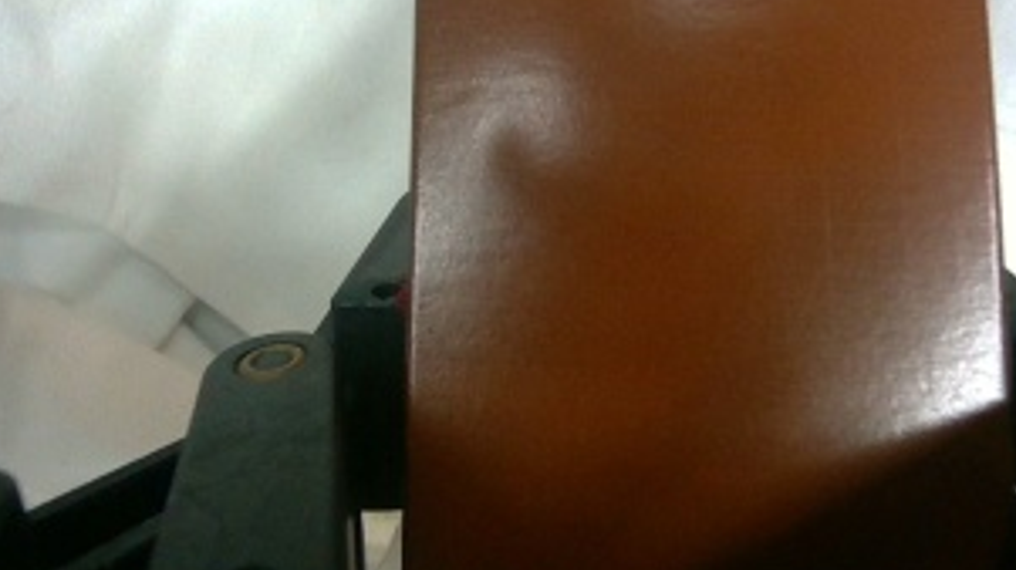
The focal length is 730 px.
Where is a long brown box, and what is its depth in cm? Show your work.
Pixel: (710, 419)
Endpoints: (420, 209), (994, 209)
Size in the image = 994 - 420 = 574 px
Real size ≈ 5.6 cm
Distance from the camera = focal length × real size / size in the image = 730 × 5.6 / 574 = 7.1 cm
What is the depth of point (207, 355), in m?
0.190
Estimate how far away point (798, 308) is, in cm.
7.1
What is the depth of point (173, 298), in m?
0.187
